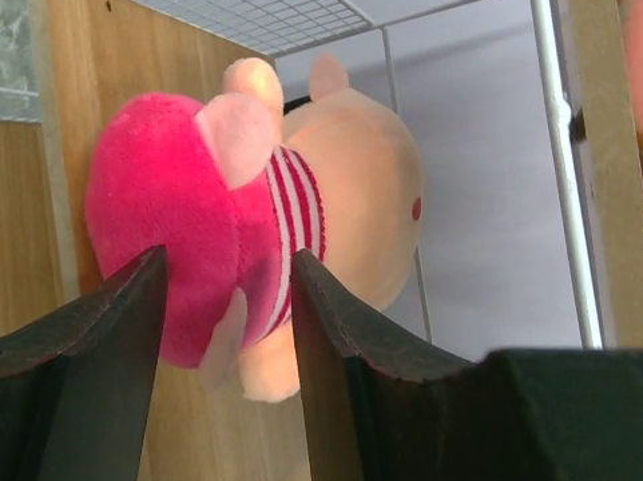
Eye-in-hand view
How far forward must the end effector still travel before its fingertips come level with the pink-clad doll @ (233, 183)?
2.3 centimetres.
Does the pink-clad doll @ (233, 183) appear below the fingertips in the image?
No.
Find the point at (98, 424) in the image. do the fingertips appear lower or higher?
Higher.
